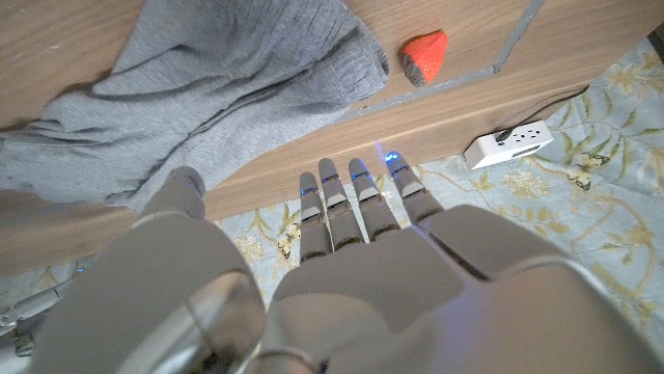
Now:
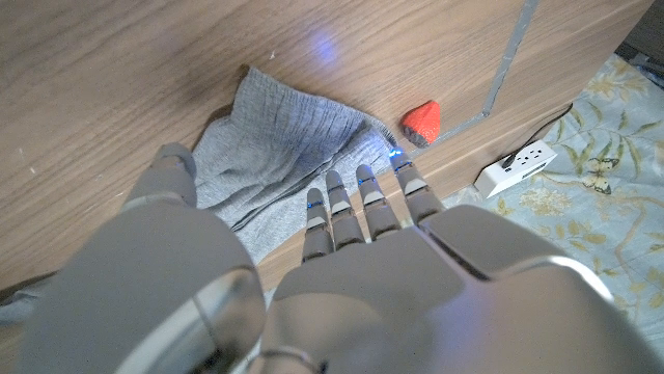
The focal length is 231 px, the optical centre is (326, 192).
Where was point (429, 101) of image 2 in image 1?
[437, 30]
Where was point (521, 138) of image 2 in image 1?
[524, 112]
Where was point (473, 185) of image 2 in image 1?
[463, 154]
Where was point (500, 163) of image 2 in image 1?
[495, 136]
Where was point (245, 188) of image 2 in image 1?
[207, 77]
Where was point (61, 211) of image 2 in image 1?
out of view
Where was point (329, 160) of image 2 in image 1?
[309, 68]
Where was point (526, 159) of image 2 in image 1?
[522, 137]
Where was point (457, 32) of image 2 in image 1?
out of view
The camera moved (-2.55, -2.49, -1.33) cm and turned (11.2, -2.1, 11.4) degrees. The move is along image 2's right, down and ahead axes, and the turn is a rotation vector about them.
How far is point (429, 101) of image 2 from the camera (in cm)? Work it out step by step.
Same point in image 1: (437, 30)
Lens distortion: small, but non-square pixels can throw off triangulation
Estimated depth ≈ 27.5 cm
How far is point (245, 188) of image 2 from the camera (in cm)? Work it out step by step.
Same point in image 1: (207, 77)
Lens distortion: small, but non-square pixels can throw off triangulation
Estimated depth ≈ 23.3 cm
